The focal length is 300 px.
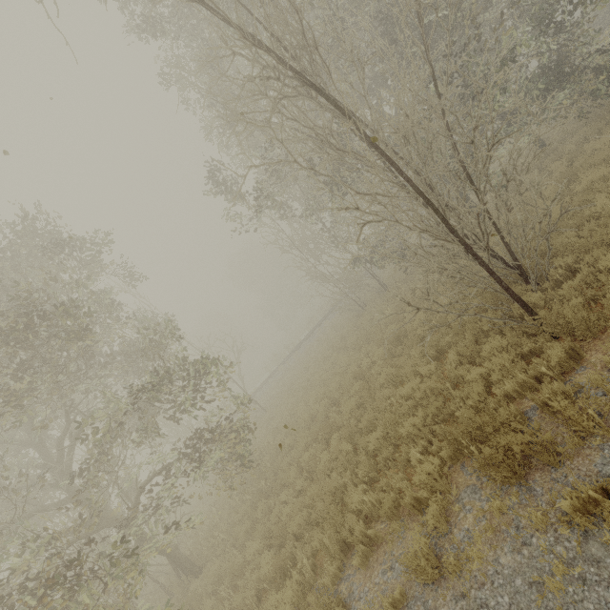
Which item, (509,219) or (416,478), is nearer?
(416,478)

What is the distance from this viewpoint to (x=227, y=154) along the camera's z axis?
640 inches

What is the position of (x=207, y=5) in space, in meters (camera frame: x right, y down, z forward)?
(-1.63, -5.01, 5.10)

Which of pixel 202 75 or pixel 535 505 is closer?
pixel 535 505

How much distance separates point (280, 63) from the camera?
5012 mm

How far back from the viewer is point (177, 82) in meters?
13.3

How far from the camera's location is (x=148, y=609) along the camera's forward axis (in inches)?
305

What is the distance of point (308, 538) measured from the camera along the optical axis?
23.9 ft

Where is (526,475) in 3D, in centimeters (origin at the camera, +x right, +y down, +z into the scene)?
(312, 240, 430)

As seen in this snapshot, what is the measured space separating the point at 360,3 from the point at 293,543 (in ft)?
53.0

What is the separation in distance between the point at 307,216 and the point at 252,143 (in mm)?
3857

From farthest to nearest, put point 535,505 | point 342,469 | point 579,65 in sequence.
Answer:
point 579,65, point 342,469, point 535,505

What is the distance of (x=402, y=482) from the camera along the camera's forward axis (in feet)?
20.6

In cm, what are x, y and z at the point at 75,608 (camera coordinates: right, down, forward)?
(-411, 545, 547)

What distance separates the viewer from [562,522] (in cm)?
354

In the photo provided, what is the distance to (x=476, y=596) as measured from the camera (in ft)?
12.3

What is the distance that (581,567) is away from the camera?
317 cm

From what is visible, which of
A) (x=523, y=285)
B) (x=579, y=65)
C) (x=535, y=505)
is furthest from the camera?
(x=579, y=65)

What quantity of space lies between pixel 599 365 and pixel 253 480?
1244 centimetres

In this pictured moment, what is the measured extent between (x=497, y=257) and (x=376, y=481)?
6362 mm

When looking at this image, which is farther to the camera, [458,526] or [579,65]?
[579,65]

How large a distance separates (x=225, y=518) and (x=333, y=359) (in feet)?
29.2

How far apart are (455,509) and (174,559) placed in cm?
1087
